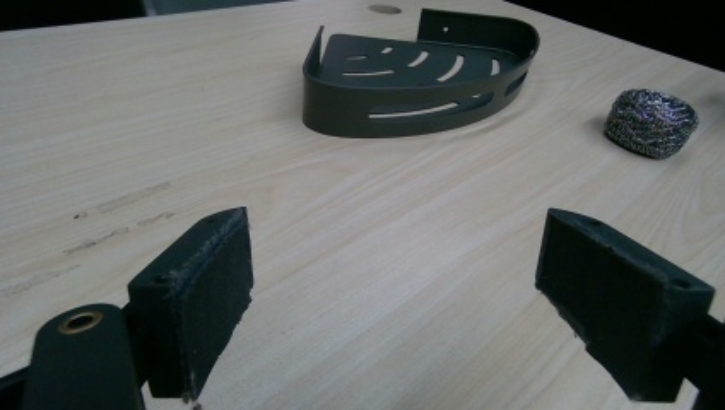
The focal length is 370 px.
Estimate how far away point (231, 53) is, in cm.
37.4
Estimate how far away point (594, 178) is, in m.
0.27
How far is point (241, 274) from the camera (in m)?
0.09
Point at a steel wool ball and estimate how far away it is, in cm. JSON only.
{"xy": [650, 120], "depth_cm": 28.6}
